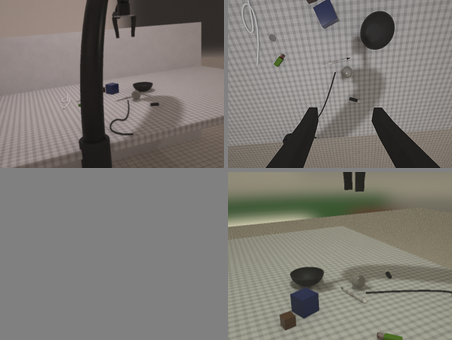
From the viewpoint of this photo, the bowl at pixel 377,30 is 335 millimetres away.
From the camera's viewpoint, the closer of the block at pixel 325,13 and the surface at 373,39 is the block at pixel 325,13.
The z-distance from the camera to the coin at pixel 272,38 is 339 millimetres.
